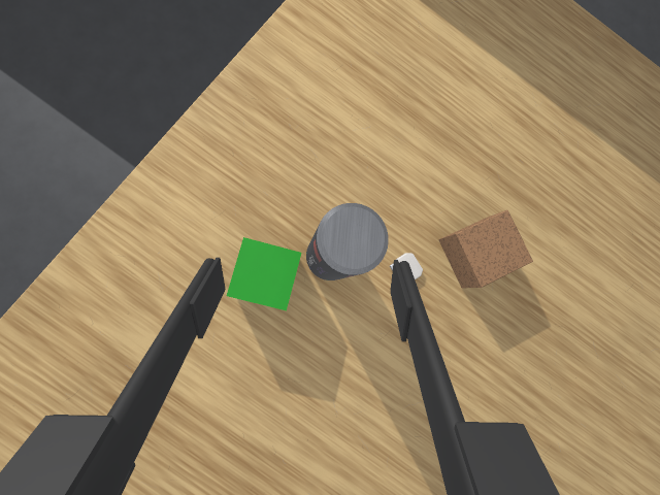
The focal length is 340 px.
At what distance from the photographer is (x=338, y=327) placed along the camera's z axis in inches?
14.49

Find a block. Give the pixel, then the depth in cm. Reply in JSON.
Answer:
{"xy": [264, 273], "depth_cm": 31.1}

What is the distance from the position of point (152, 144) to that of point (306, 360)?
98.1 cm

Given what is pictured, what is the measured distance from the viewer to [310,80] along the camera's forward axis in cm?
40.0

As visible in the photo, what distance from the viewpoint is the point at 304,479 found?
0.34 metres

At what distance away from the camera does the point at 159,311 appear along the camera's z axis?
347 mm

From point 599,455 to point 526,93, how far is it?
1.434ft

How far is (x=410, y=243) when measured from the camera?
0.39 m

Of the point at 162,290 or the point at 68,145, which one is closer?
the point at 162,290

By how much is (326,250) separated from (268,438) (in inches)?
8.86

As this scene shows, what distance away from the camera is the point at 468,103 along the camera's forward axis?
423 mm

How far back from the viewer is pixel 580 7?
464 mm

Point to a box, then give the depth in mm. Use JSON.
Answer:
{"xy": [486, 251], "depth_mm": 356}

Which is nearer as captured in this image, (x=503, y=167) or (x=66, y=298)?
(x=66, y=298)

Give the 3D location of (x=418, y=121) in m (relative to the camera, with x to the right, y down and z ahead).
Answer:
(0.106, -0.152, 0.411)

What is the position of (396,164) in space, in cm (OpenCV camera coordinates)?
(7.8, -9.7, 40.1)

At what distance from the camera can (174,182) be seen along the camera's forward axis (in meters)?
0.36

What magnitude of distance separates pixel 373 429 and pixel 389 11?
48.9 centimetres

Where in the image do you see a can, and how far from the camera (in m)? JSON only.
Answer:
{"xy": [348, 242], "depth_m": 0.244}

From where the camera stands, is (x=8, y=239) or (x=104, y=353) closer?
(x=104, y=353)
